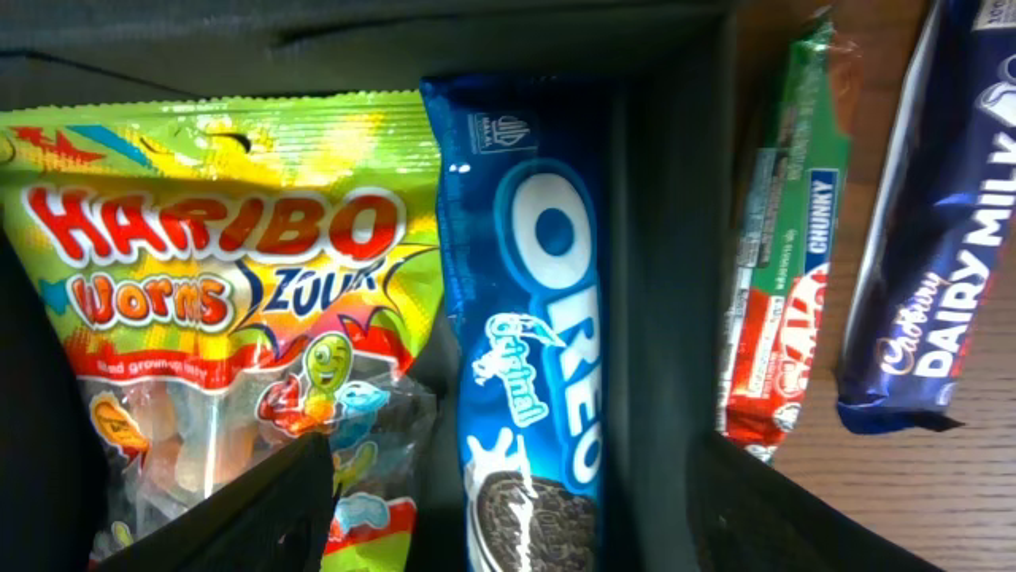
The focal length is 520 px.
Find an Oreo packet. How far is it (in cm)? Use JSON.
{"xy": [519, 132], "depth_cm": 12.8}
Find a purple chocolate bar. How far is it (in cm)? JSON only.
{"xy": [946, 193], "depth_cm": 14.6}
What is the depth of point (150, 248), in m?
0.150
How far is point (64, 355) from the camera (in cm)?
17.6
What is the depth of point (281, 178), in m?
0.151
